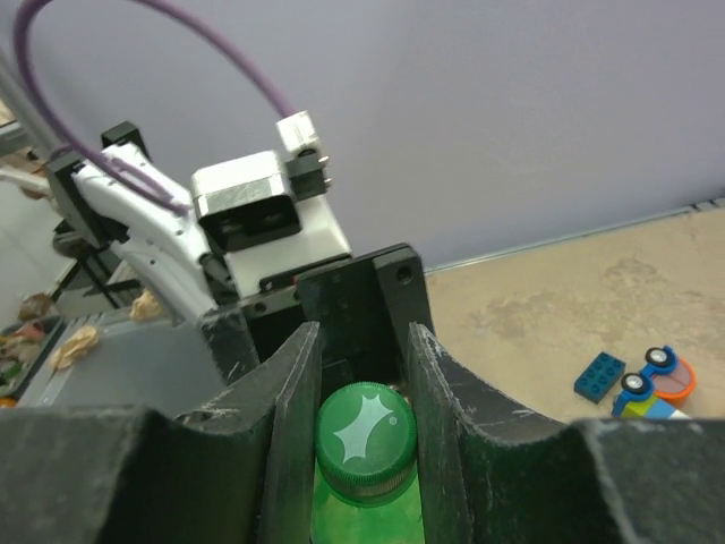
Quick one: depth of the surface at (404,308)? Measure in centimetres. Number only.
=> 20.9
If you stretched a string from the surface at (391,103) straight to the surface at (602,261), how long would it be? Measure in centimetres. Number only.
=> 41.8
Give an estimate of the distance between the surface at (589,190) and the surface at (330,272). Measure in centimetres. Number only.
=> 70.9
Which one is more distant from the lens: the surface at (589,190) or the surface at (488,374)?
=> surface at (589,190)
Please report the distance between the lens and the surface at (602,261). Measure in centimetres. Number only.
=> 71.6
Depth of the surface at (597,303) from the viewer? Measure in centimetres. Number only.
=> 65.4
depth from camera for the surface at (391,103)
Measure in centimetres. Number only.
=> 66.5
